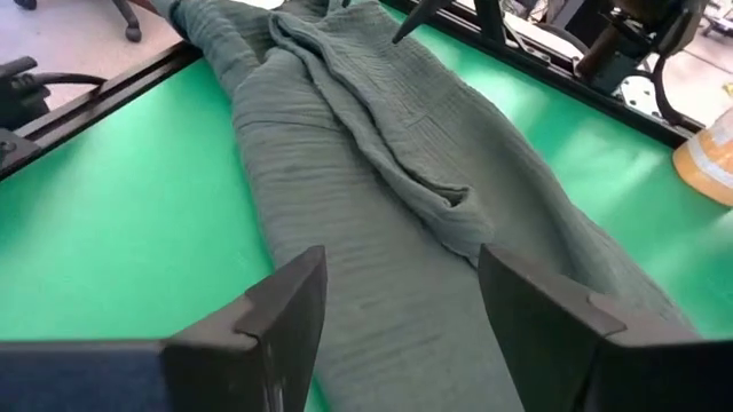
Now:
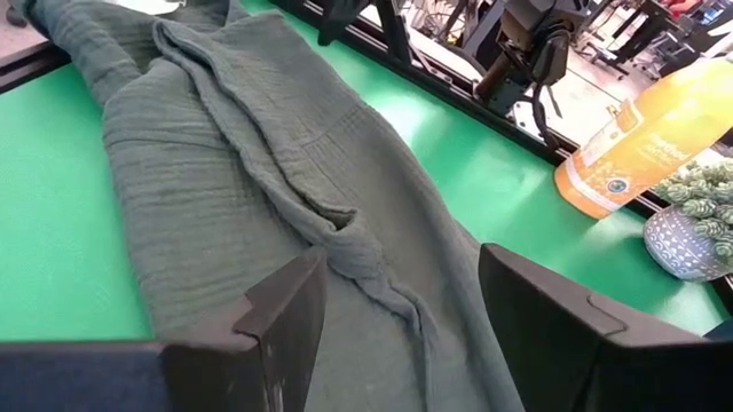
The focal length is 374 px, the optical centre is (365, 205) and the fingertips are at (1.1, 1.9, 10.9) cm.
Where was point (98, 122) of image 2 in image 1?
[228, 108]
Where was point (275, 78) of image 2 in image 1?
[375, 63]
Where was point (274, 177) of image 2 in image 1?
[385, 156]
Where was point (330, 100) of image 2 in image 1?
[429, 81]
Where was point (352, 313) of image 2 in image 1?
[466, 290]
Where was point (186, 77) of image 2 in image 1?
[300, 63]
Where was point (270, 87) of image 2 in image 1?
[372, 71]
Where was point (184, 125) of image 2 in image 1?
[302, 107]
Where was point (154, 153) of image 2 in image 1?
[277, 134]
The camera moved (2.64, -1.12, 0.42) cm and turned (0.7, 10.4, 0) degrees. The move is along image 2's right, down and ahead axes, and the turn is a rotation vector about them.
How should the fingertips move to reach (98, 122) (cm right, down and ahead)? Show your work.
Match in image 1: (228, 108)
Lens distortion: small
Corrected for the turn = (228, 108) rotated by (-0.7, -10.4, 0) degrees = (145, 104)
Shift in x = 145 - 98 = 47 px
Pixels from centre = 145 - 365 = -220 px
Depth = (focal length * move right - pixels from centre * move ahead) / shift = (374 * 2.64 - (-220) * 0.42) / 47 = (987.36 - (-92.4)) / 47 = 1079.76 / 47 = 23.0 cm
Right of the camera ~ -16.6 cm
Down from the camera ~ -5.2 cm
Offset = (right, down, depth) - fingertips = (-16.6, -5.2, 23.0) - (1.1, 1.9, 10.9) = (-17.7, -7.1, 12.1) cm
Would the fingertips close on that exact spot? no
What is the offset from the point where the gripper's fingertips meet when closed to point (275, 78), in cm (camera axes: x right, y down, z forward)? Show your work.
Match in image 1: (375, 63)
Lens distortion: small
Corrected for the turn = (375, 63) rotated by (-0.7, -10.4, 0) degrees = (307, 67)
Shift in x = 307 - 275 = 32 px
Pixels from centre = 307 - 365 = -58 px
Depth = (focal length * move right - pixels from centre * move ahead) / shift = (374 * 2.64 - (-58) * 0.42) / 32 = (987.36 - (-24.36)) / 32 = 1011.72 / 32 = 31.6 cm
Right of the camera = (x - centre x) * depth / focal length = (275 - 365) * 31.6 / 374 = -7.6 cm
Down from the camera = (y - centre y) * depth / focal length = (78 - 205) * 31.6 / 374 = -10.7 cm
Offset = (right, down, depth) - fingertips = (-7.6, -10.7, 31.6) - (1.1, 1.9, 10.9) = (-8.7, -12.6, 20.7) cm
Would the fingertips close on that exact spot? no
